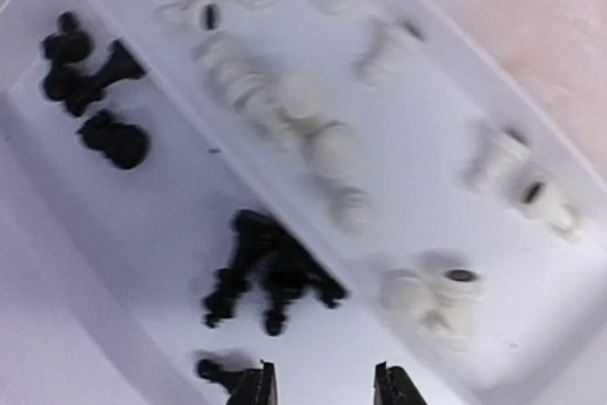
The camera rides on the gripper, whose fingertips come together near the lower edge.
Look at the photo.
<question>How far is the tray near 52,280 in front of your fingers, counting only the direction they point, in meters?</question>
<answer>0.051 m</answer>
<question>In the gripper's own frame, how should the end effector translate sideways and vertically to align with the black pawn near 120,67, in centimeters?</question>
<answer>7.9 cm to the left and 4.2 cm up</answer>
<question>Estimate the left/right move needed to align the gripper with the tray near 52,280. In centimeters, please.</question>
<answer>9.7 cm to the left</answer>
